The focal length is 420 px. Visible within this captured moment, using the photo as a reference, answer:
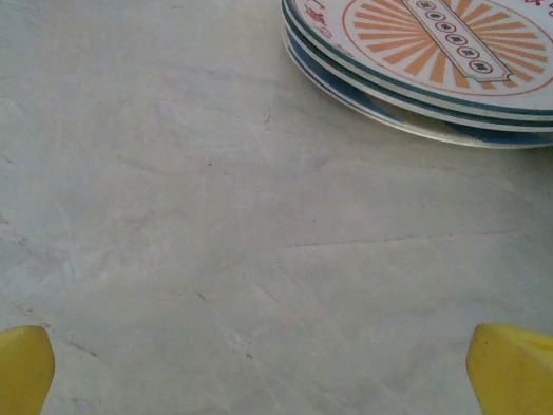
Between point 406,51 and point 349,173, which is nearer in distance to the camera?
point 349,173

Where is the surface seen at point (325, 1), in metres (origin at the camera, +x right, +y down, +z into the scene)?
(0.030, -0.126, 0.250)

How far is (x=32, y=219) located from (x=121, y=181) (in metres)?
0.040

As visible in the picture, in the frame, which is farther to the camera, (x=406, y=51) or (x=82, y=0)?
(x=82, y=0)

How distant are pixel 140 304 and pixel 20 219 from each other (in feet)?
0.222

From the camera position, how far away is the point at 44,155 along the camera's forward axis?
0.190 metres

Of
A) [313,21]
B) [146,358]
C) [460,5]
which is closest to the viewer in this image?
[146,358]

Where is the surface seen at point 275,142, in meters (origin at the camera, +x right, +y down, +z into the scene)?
(0.000, -0.033, 0.208)

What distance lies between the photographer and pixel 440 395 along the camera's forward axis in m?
0.138

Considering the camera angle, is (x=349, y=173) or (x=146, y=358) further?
(x=349, y=173)

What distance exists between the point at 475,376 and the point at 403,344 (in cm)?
5.3

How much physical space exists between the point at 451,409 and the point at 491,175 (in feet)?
0.380

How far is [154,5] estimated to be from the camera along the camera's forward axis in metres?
0.291

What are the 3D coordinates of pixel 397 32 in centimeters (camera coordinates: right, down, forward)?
(7.1, -10.3, 24.4)

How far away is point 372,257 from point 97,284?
10.7 centimetres

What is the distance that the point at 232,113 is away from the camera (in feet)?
0.720

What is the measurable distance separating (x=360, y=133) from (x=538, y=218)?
0.293 ft

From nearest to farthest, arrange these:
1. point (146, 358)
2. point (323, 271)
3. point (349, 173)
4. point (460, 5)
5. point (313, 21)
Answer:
point (146, 358), point (323, 271), point (349, 173), point (313, 21), point (460, 5)

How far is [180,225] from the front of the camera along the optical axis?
0.562ft

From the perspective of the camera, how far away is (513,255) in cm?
17.6

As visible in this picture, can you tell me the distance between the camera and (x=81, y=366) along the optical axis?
0.437 feet

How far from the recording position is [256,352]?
14.1 centimetres

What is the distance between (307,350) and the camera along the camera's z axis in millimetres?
143
